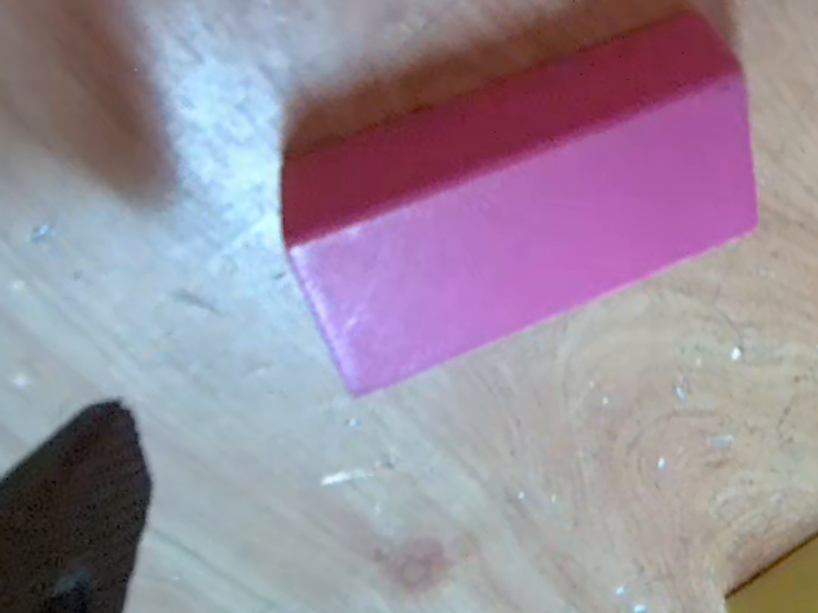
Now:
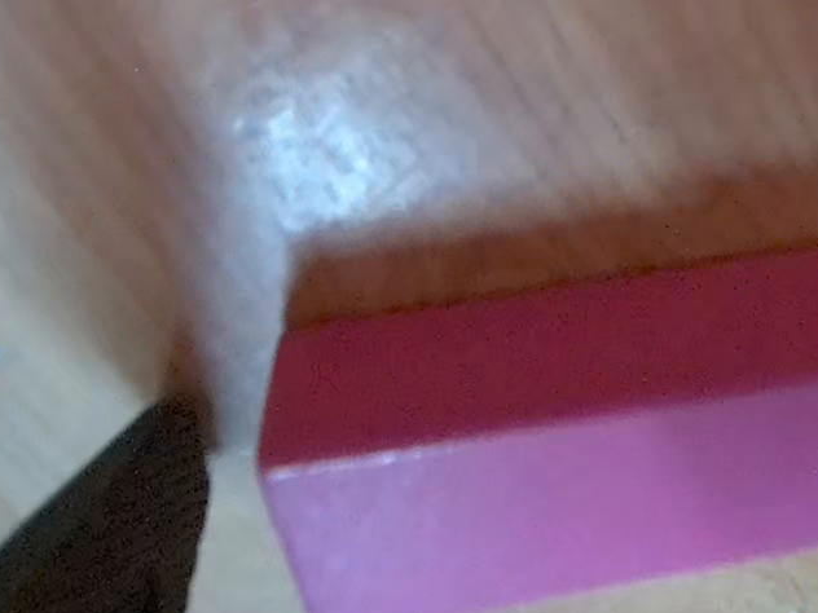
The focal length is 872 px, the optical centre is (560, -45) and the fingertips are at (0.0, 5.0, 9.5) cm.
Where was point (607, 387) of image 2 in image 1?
[539, 133]
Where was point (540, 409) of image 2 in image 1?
[491, 157]
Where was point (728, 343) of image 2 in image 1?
[624, 89]
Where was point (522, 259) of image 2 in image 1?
[460, 67]
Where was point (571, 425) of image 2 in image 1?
[517, 163]
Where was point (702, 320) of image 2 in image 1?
[603, 80]
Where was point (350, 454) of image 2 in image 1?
[353, 221]
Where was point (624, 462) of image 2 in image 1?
[563, 190]
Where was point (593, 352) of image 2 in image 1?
[526, 117]
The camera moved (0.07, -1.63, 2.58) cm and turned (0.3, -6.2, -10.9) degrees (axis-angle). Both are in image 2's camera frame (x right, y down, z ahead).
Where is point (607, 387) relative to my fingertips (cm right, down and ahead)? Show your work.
In image 1: (539, 133)
Lens distortion: small
With the camera's turn undone = (539, 133) rotated by (-0.3, 6.2, 10.9) degrees = (599, 140)
Parallax in y = 140 - 387 = -247 px
Pixels from centre = 140 - (-45) = 185 px
Depth = (focal length · move down - pixels from centre · move ahead) / parallax = (872 · (-1.63) - 185 · 2.58) / (-247) = (-1421.36 - 477.3) / (-247) = -1898.66 / (-247) = 7.7 cm
Right of the camera ≈ 0.4 cm
Down from the camera ≈ 3.6 cm
Offset = (right, down, depth) - fingertips = (0.4, 3.6, 7.7) - (0.0, 5.0, 9.5) = (0.4, -1.4, -1.8) cm
Would closing now pinch that exact spot? no
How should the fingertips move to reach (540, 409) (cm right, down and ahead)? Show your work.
In image 1: (491, 157)
Lens distortion: small
With the camera's turn undone = (491, 157) rotated by (-0.3, 6.2, 10.9) degrees = (548, 153)
Parallax in y = 153 - 409 = -256 px
Pixels from centre = 153 - (-45) = 198 px
Depth = (focal length · move down - pixels from centre · move ahead) / parallax = (872 · (-1.63) - 198 · 2.58) / (-256) = (-1421.36 - 510.84) / (-256) = -1932.2 / (-256) = 7.5 cm
Right of the camera ≈ -0.2 cm
Down from the camera ≈ 3.7 cm
Offset = (right, down, depth) - fingertips = (-0.2, 3.7, 7.5) - (0.0, 5.0, 9.5) = (-0.2, -1.3, -2.0) cm
Would closing now pinch that exact spot? no
